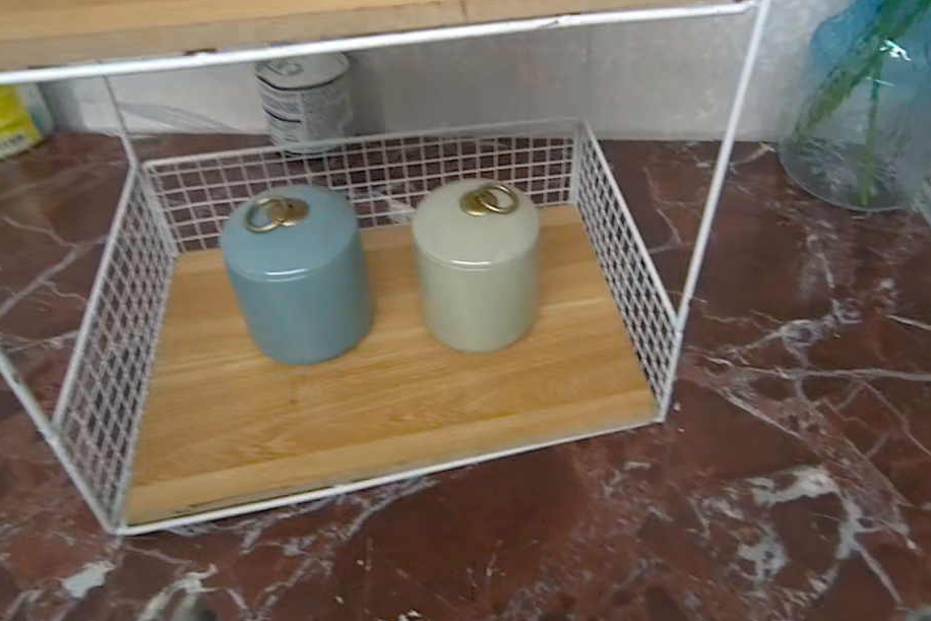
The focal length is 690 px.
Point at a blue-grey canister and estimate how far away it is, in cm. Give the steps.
Pixel: (292, 245)
Edges: (278, 188), (317, 362)
Size in pixels = √((317 - 278)² + (362 - 188)²) = 178 px
Real size ≈ 9.8 cm
Depth = focal length · real size / size in pixels = 690 · 9.8 / 178 = 38.0 cm
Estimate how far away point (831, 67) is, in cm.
56.8
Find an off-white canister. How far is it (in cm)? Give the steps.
Pixel: (475, 228)
Edges: (475, 179), (475, 352)
Size in pixels = 352 - 179 = 173 px
Real size ≈ 9.8 cm
Depth = focal length · real size / size in pixels = 690 · 9.8 / 173 = 39.1 cm
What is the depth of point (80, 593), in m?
0.33
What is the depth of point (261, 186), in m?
0.56
